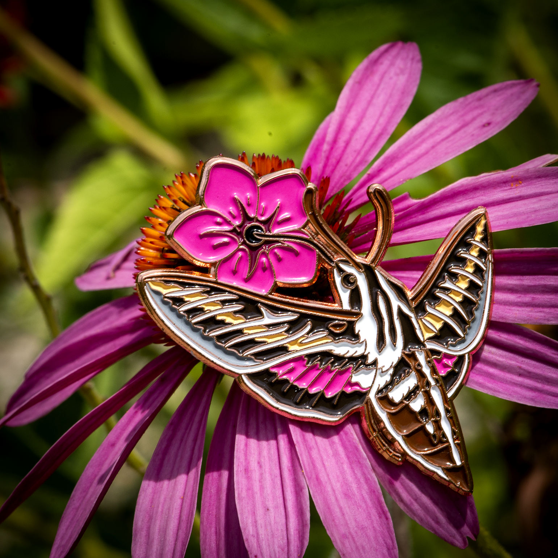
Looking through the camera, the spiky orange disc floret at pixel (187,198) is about 116 millimeters away.
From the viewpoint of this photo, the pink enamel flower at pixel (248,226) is 106 millimeters away.
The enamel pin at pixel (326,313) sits 101 millimeters from the camera.
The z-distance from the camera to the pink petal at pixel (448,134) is 112 millimeters.
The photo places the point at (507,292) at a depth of 106 millimeters.
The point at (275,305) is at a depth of 100 millimeters.
